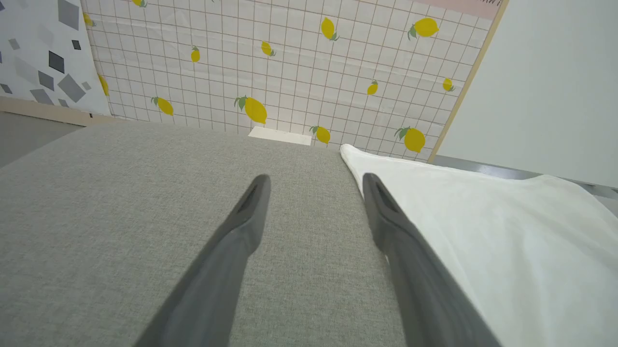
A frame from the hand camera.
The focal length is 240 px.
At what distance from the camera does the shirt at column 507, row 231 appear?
10.1 in

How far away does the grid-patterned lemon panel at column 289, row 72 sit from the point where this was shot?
30.7 in

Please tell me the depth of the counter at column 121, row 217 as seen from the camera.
8.1 in

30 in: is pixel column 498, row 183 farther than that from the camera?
No

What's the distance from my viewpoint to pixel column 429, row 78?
29.7 in

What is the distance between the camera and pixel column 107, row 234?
7.5 in

